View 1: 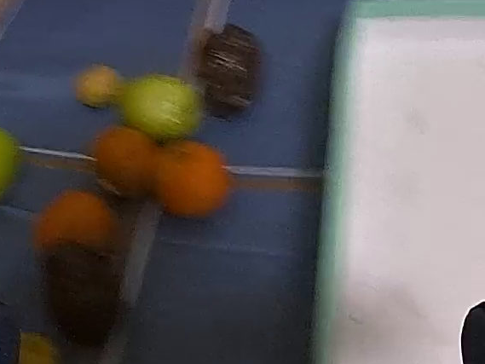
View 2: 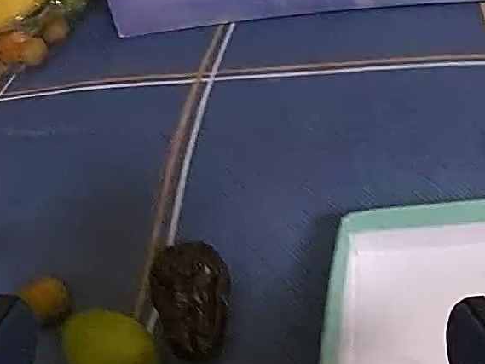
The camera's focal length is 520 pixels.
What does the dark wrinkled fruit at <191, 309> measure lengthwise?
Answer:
It comes to about 5.4cm.
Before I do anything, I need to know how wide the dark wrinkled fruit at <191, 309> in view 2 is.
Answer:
3.7cm, roughly.
